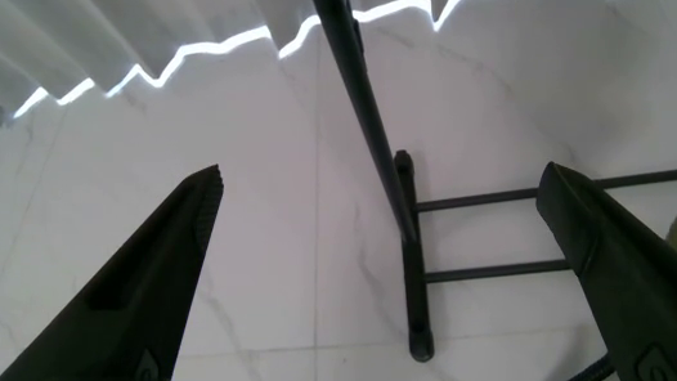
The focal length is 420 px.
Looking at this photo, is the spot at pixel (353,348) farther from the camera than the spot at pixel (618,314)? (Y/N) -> Y
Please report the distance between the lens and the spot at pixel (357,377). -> around 68.8cm
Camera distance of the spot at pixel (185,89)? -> around 112.2cm
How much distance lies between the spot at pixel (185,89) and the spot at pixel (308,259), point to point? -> around 62.0cm
